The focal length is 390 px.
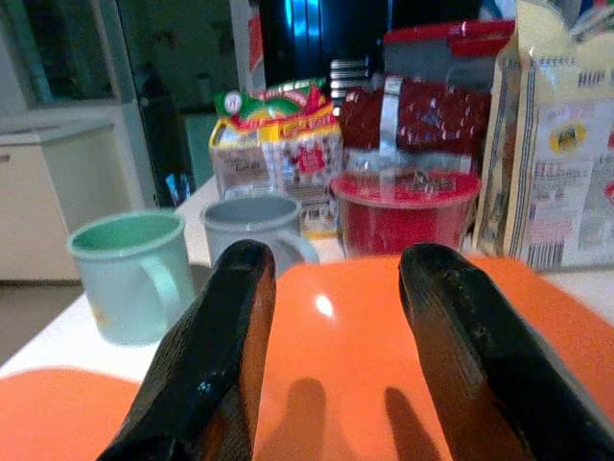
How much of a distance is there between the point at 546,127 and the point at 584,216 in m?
0.084

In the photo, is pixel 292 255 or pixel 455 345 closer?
pixel 455 345

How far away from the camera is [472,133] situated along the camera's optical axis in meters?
0.370

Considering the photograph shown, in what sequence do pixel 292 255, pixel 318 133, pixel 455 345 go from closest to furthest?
pixel 455 345, pixel 292 255, pixel 318 133

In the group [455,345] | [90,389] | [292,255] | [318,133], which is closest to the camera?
[455,345]

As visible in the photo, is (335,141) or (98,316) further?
(335,141)

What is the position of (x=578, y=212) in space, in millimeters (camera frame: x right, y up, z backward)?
(216, 11, -312)

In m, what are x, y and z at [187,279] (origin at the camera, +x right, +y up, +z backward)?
(-0.091, -0.040, -0.294)

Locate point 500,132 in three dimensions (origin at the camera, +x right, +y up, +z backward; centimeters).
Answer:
(16.5, 8.1, -33.4)

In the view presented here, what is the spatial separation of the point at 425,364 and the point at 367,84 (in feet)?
1.367

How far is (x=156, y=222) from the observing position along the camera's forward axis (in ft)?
1.047

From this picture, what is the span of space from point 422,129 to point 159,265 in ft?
0.891

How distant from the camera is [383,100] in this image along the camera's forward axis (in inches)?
14.96

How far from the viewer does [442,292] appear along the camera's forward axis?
0.073 m

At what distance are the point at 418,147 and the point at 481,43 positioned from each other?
133 millimetres

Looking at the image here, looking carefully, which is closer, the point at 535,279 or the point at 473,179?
the point at 535,279

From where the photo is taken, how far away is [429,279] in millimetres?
80

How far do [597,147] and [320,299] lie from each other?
0.236 metres

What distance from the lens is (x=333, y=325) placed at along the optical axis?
241mm

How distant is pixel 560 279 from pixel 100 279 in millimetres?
358

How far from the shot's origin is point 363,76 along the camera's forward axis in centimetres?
49.6

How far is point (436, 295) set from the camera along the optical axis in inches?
2.97

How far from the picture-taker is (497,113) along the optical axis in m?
0.335
